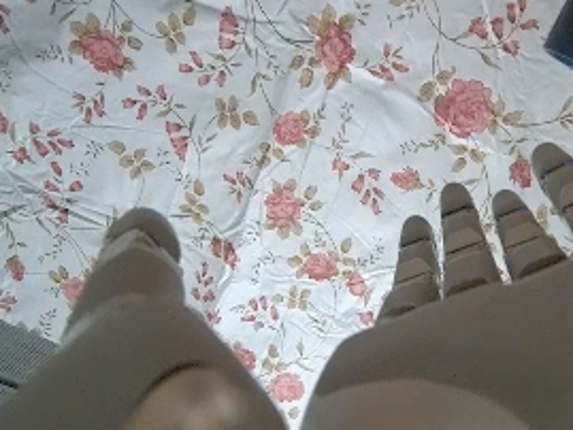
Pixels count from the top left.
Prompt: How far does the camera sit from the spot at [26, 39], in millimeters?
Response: Approximately 762 millimeters

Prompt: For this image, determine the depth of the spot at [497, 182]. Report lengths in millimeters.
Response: Approximately 649 millimeters

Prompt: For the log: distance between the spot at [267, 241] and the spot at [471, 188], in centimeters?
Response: Approximately 32.9 centimeters

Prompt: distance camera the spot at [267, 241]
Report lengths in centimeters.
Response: Approximately 78.3 centimeters

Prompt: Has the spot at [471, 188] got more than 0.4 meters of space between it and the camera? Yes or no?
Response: Yes

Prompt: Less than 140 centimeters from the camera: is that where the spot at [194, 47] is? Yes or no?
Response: Yes

